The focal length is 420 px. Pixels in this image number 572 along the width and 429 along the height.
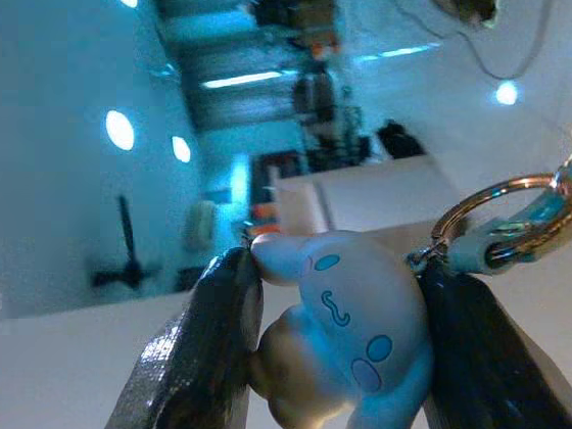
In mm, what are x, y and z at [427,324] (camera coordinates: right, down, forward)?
(26, 20, 74)

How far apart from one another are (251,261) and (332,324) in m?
0.03

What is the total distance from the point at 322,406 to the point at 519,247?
1.98 inches

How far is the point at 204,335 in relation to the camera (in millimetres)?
66

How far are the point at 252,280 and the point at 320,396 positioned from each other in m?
0.03

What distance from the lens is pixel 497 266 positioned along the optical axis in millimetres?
83

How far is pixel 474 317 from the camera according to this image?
2.65 inches

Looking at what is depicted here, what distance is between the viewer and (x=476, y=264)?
8.3 cm

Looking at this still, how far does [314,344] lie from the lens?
0.262ft

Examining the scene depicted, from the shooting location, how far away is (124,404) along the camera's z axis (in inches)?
2.57

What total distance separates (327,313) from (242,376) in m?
0.02

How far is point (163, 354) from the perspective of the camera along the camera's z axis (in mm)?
66

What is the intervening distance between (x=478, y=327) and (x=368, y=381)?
21mm

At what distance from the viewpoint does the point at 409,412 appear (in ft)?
0.23

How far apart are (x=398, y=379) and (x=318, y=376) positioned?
0.02 metres

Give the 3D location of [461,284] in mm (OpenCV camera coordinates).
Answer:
(32, 13, 74)

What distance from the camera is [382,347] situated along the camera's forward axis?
2.80 inches

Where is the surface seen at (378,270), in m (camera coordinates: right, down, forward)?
(0.017, 0.010, 0.076)
